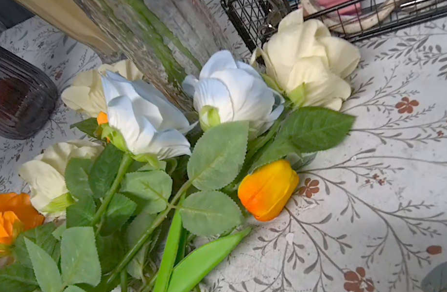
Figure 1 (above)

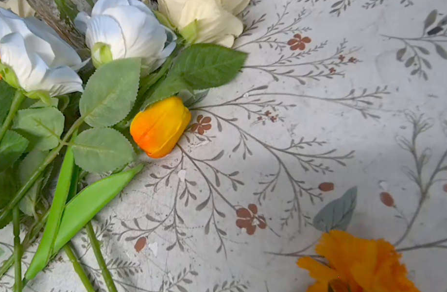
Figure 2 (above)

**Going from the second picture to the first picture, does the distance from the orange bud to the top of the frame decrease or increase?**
Increase

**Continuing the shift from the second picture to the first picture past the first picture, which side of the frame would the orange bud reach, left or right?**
Right

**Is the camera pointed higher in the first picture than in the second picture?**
Yes

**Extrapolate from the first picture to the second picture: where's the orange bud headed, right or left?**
Left

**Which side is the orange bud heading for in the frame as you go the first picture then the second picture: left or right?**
Left

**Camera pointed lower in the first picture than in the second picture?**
No

